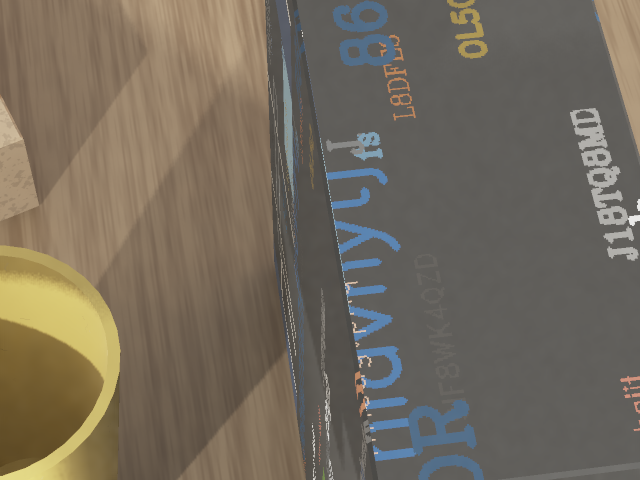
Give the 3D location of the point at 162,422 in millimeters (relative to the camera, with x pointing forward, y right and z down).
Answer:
(516, -47, 55)

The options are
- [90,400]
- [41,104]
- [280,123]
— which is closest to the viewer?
[280,123]

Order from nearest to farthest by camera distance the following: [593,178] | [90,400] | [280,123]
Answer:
[593,178] < [280,123] < [90,400]

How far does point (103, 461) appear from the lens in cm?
43.0

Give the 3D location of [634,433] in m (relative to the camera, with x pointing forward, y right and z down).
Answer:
(0.297, 0.054, 0.033)

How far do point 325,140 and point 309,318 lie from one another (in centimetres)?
8.6

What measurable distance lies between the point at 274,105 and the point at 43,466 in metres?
0.115

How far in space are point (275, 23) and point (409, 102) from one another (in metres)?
0.084

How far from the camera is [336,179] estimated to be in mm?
326

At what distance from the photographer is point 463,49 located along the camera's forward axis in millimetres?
344

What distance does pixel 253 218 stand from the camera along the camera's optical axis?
1.825 feet

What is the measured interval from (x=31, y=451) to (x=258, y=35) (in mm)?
176

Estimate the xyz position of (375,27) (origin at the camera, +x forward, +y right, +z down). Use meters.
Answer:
(0.347, 0.011, -0.043)

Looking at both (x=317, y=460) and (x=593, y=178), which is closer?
(x=593, y=178)

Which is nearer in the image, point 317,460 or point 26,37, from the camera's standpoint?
point 317,460

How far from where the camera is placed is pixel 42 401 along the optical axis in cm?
48.1

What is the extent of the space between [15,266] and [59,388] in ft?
0.170

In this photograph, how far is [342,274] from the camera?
31.5 cm

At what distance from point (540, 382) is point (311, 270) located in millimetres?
93

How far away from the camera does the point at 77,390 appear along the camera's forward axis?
46.7 centimetres

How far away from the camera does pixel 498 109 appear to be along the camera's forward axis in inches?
13.22

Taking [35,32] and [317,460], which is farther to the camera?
[35,32]

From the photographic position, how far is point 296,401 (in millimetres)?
508
